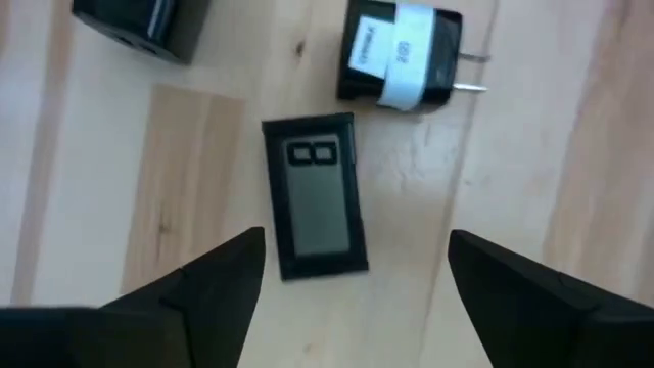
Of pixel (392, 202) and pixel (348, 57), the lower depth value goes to pixel (348, 57).
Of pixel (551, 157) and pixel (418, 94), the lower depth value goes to pixel (418, 94).
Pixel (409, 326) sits 14.7 cm from the camera.
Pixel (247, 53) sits 13.5 cm from the camera.
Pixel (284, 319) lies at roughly 14.5 cm from the camera.
